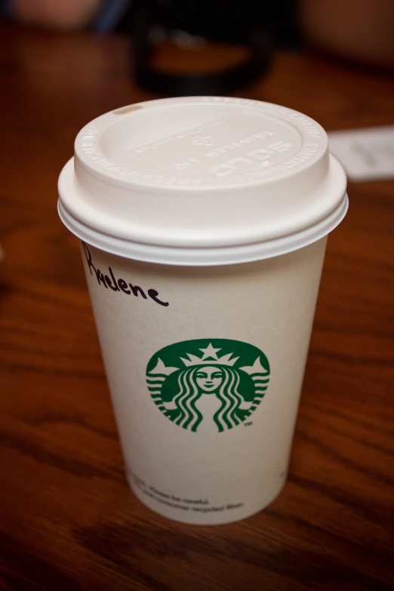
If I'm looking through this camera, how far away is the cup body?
29 cm
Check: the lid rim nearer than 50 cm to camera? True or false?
true
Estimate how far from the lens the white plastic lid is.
27 cm
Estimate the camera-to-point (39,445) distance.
36 cm
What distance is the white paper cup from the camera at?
27 cm
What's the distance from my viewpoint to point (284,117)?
31 cm
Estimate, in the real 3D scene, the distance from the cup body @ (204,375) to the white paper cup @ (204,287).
4 cm
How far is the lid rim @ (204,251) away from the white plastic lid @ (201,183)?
2 cm
